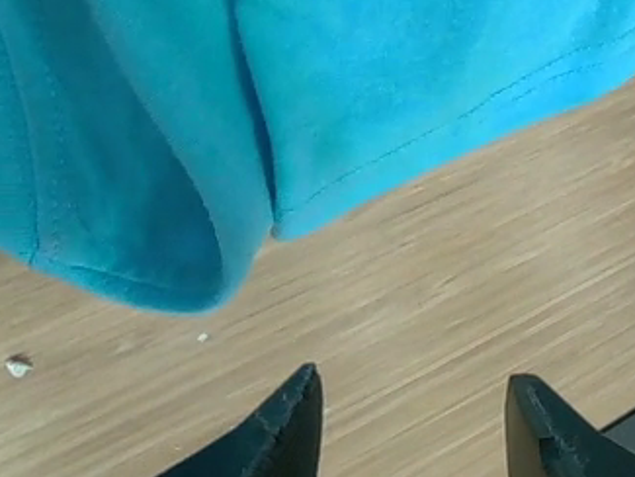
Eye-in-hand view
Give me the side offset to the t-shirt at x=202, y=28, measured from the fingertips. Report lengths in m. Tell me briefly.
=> Roughly 0.039 meters to the left.
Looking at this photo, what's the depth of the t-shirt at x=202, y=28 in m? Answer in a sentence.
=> The t-shirt at x=202, y=28 sits about 0.139 meters away.
